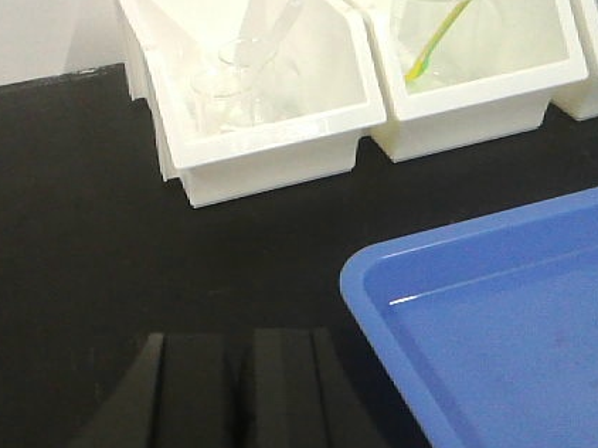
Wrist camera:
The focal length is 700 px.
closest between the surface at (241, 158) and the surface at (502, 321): surface at (502, 321)
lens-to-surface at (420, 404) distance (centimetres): 34.2
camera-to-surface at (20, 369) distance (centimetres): 39.7
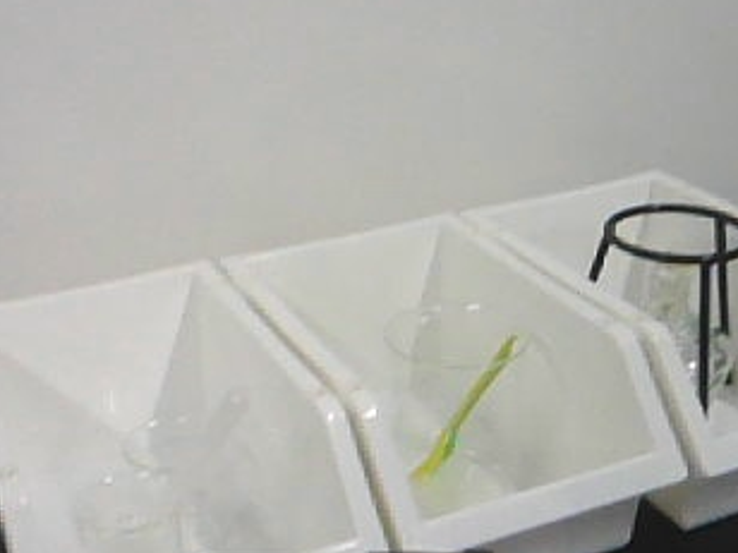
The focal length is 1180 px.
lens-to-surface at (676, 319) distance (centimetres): 64.8
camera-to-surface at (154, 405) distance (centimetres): 68.6
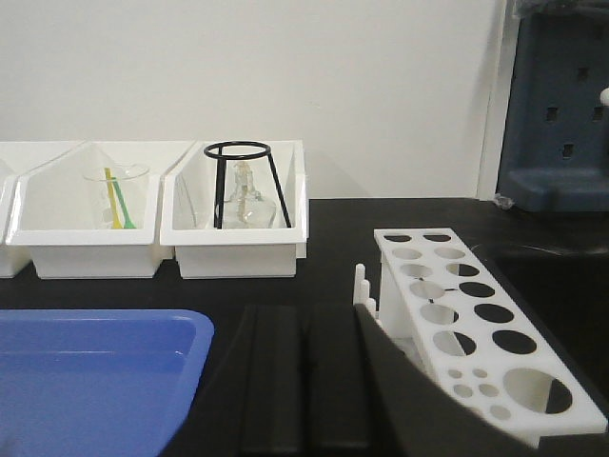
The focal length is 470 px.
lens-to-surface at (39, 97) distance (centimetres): 72.7
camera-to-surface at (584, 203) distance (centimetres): 66.1
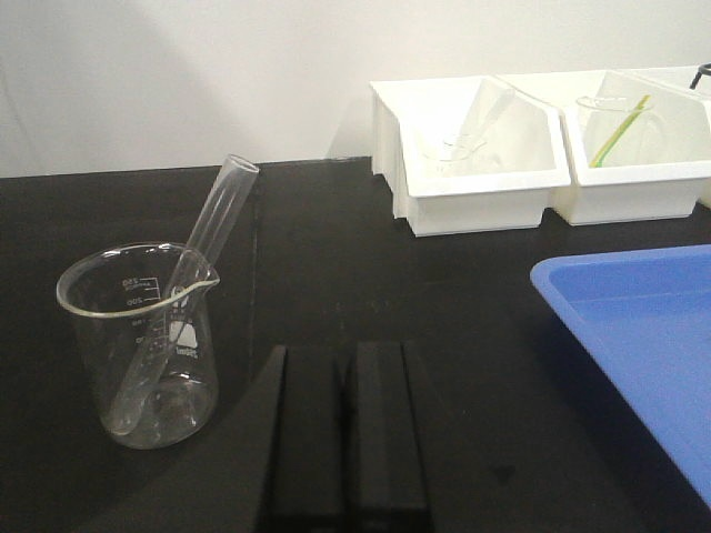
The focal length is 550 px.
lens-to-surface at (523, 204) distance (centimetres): 53.8
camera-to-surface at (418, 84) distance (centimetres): 68.2
